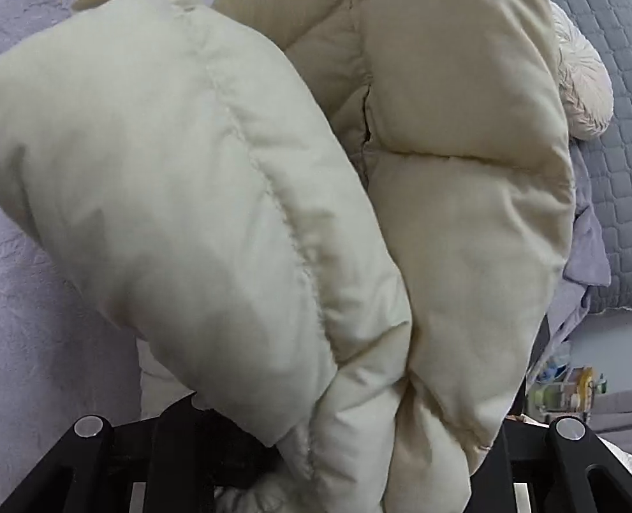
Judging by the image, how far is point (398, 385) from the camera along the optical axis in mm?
63

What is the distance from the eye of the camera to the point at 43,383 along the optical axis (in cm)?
13.9

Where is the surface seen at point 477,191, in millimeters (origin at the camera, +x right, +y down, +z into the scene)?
(27, -11, 62)

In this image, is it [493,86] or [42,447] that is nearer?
[493,86]

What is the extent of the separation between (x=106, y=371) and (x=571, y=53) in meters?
0.988

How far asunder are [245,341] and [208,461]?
1.42 inches

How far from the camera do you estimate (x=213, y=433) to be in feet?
0.253

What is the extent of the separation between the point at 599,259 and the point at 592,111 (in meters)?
0.366

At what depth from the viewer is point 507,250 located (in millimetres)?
59

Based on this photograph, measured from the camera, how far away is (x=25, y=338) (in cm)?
13.7

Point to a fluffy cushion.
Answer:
(582, 88)

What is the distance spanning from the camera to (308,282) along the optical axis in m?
0.059

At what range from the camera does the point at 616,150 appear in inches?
34.06

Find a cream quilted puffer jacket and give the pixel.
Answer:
(263, 185)

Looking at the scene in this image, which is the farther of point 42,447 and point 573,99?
point 573,99

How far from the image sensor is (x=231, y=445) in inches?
2.95

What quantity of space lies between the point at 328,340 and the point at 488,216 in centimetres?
3.3

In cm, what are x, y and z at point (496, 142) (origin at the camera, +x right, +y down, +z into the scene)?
(3.1, -1.9, 6.0)

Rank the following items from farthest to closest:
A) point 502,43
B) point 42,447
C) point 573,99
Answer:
point 573,99
point 42,447
point 502,43
